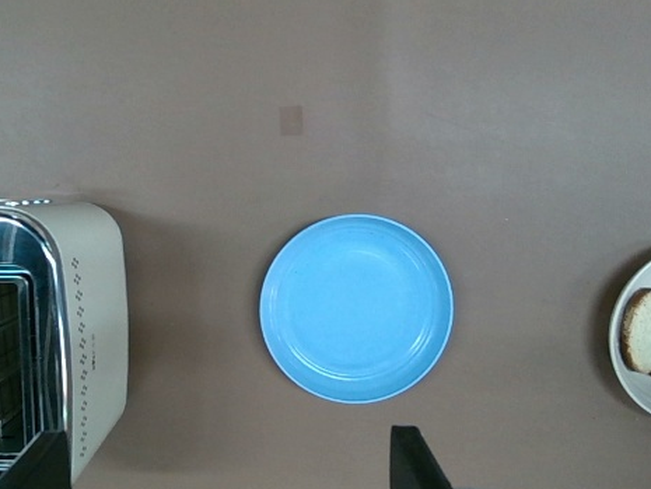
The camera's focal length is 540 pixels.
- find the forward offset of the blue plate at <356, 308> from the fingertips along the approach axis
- roughly 40.4 cm
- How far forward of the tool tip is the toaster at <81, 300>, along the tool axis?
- roughly 27.4 cm
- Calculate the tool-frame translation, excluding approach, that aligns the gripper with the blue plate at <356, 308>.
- 10.3 cm to the right; 5.0 cm down
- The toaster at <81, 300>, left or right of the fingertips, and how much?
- 14.1 cm to the left
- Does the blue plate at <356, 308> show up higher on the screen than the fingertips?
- yes
